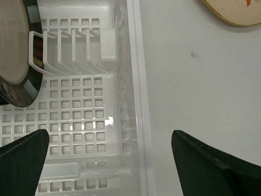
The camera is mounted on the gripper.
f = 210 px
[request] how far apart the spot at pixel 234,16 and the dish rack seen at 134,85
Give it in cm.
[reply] About 31.8 centimeters
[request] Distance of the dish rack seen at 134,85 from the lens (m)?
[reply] About 0.242 meters
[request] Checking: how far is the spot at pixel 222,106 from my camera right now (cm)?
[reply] About 40.6 centimeters
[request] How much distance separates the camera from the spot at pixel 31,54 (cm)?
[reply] About 33.4 centimeters
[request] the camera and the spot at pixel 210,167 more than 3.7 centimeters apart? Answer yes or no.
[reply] Yes
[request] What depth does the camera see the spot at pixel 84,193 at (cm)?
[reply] About 33.4 centimeters
